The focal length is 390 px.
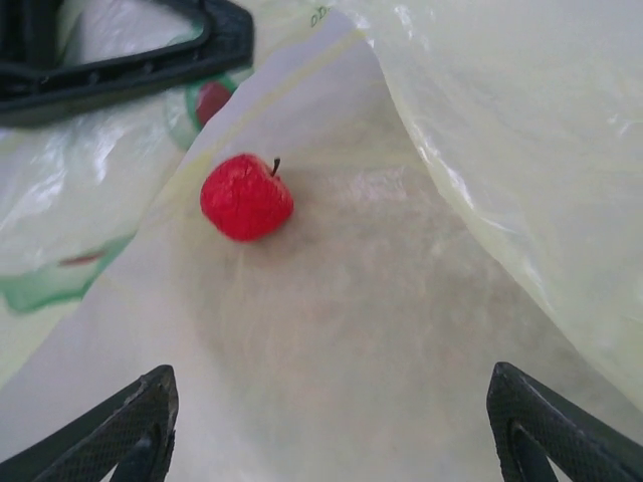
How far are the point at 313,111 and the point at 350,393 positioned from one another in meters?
0.257

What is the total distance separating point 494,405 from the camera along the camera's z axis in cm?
9.2

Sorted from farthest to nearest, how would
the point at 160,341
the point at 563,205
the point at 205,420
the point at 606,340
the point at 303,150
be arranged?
the point at 303,150 > the point at 160,341 > the point at 205,420 > the point at 563,205 > the point at 606,340

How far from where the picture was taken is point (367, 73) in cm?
36.5

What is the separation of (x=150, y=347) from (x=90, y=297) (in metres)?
0.117

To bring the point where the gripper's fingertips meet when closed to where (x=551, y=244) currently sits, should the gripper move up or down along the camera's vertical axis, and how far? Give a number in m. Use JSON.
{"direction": "up", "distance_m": 0.033}

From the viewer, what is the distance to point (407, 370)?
21.9cm

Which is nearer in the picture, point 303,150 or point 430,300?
point 430,300

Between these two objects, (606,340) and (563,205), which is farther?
(563,205)

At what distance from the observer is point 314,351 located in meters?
0.249

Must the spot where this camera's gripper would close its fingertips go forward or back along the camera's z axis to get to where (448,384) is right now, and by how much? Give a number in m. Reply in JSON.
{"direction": "forward", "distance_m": 0.111}

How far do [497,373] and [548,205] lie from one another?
175 mm

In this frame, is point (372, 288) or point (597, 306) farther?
point (372, 288)

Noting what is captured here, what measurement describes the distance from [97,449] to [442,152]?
0.264 metres

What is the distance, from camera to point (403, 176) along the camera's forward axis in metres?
0.287

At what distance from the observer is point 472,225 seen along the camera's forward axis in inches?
9.61

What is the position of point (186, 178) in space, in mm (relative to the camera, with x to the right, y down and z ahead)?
(-146, -67, 412)

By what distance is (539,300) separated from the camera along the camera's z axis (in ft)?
0.678

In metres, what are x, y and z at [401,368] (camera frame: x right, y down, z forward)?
(0.043, 0.071, 0.221)

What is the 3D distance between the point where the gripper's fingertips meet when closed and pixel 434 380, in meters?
0.134

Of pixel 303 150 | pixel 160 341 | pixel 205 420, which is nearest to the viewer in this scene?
pixel 205 420

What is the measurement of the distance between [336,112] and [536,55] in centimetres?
16.2

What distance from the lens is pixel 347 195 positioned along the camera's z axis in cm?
30.2

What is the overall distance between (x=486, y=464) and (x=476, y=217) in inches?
5.37

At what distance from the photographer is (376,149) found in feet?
1.024

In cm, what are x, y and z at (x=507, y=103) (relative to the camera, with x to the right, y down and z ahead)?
(12.8, -9.6, 27.3)

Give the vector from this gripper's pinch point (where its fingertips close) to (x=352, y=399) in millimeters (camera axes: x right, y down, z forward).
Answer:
(13, 55, 129)
